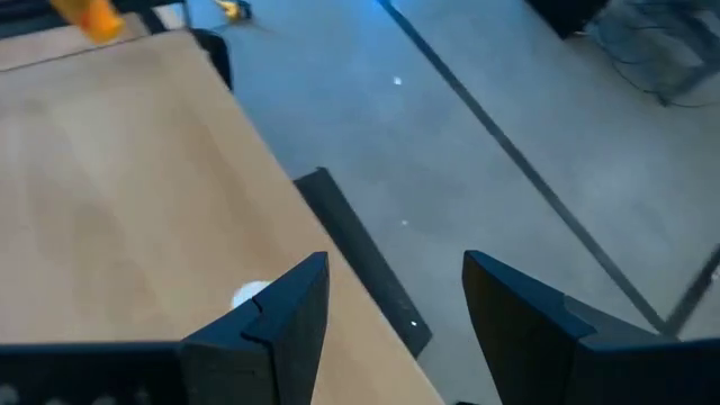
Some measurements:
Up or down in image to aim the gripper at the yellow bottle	Up.
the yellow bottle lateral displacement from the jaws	Left 0.190m.
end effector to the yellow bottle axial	0.177m.
